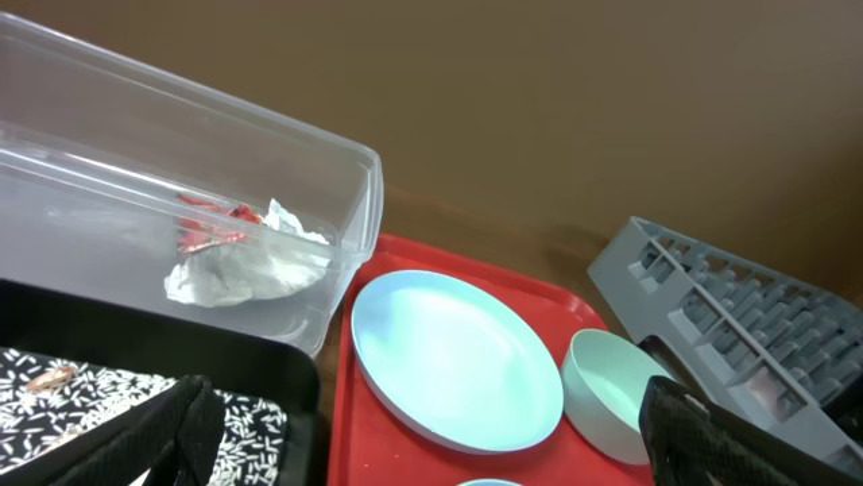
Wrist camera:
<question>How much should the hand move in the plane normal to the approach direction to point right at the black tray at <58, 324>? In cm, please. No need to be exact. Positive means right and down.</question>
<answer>(-20, 7)</answer>
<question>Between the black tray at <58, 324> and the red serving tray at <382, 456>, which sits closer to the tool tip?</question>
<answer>red serving tray</answer>
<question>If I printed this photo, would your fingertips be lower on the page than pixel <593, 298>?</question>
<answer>yes</answer>
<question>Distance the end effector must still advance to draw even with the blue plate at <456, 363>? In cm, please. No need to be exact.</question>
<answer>21</answer>
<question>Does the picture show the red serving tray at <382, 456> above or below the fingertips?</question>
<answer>below</answer>
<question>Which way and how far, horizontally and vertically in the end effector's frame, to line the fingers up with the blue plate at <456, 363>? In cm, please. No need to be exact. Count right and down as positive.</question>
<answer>(2, 18)</answer>
